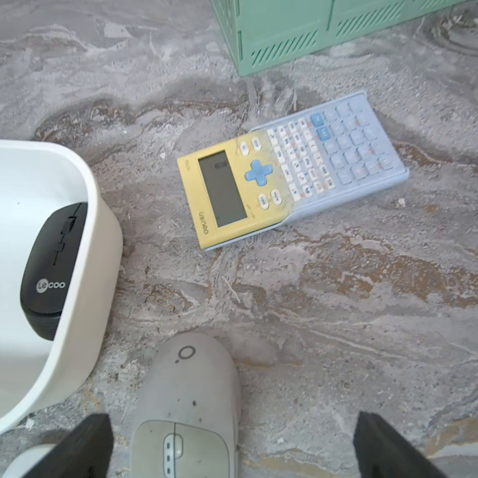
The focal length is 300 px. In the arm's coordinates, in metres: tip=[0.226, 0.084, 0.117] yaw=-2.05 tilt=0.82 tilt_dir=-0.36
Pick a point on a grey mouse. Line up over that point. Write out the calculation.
Grey mouse: at (188, 395)
Going straight down, the gripper lands at: (257, 400)
Error right in the image ≈ -0.037 m
Error up in the image ≈ 0.004 m
Image right, in the arm's axes = (cos(yaw), sin(yaw)) = (cos(-2.05), sin(-2.05)) = (-0.461, -0.887)
Image up, in the arm's axes = (-sin(yaw), cos(yaw)) = (0.887, -0.461)
Move = error right * image right + error up * image up = -0.037 * (-0.461, -0.887) + 0.004 * (0.887, -0.461) = (0.021, 0.031) m
Target = tip + move = (0.226, 0.084) + (0.021, 0.031) = (0.247, 0.115) m
Distance to move = sqrt(0.021^2 + 0.031^2) = 0.037 m
Lined up already (within 0.02 m)? 0.037 >= 0.02, so no
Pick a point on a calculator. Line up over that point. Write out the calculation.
Calculator: at (321, 157)
Going straight down, the gripper lands at: (257, 400)
Error right in the image ≈ 0.054 m
Error up in the image ≈ 0.163 m
Image right, in the arm's axes = (cos(yaw), sin(yaw)) = (cos(-2.05), sin(-2.05)) = (-0.461, -0.887)
Image up, in the arm's axes = (-sin(yaw), cos(yaw)) = (0.887, -0.461)
Move = error right * image right + error up * image up = 0.054 * (-0.461, -0.887) + 0.163 * (0.887, -0.461) = (0.120, -0.123) m
Target = tip + move = (0.226, 0.084) + (0.120, -0.123) = (0.346, -0.039) m
Distance to move = sqrt(0.120^2 + (-0.123)^2) = 0.172 m
Lined up already (within 0.02 m)? 0.172 >= 0.02, so no
